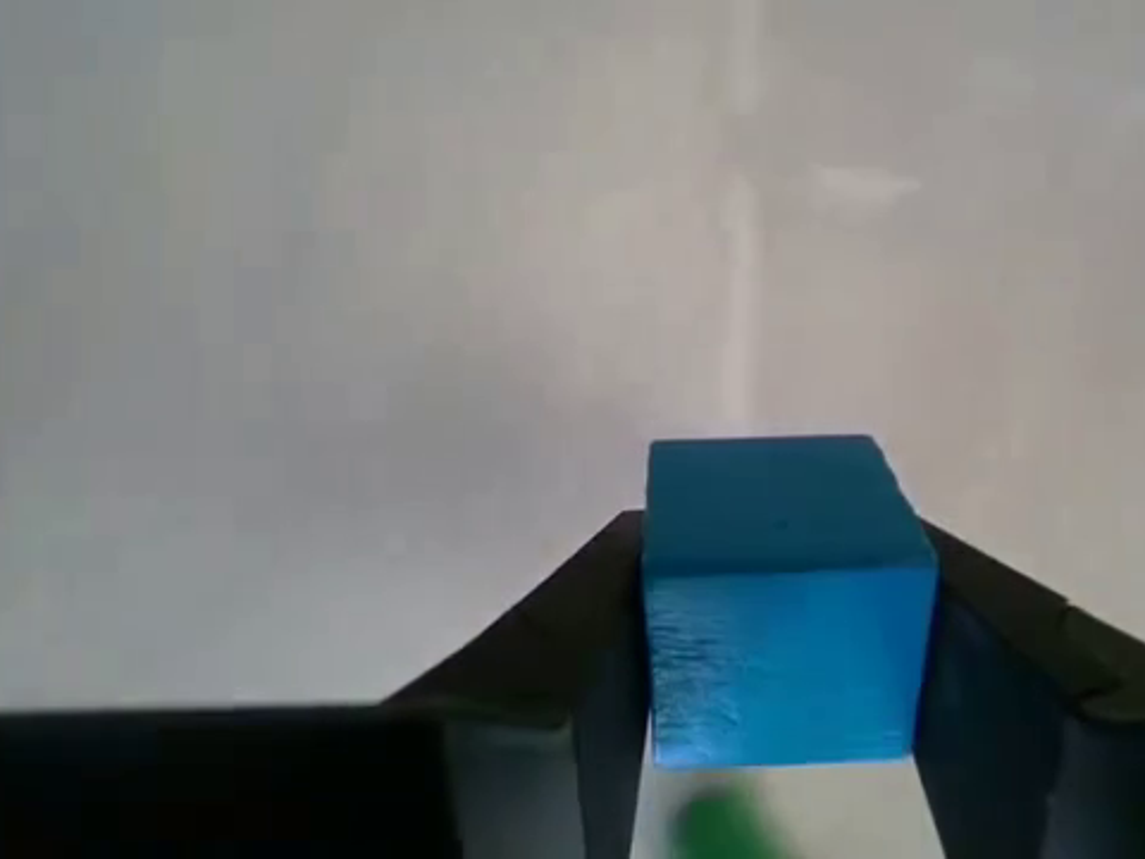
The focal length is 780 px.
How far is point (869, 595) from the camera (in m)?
0.082
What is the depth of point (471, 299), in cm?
19.6
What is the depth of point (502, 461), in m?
0.199
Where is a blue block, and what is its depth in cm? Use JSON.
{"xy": [790, 559], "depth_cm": 8.3}
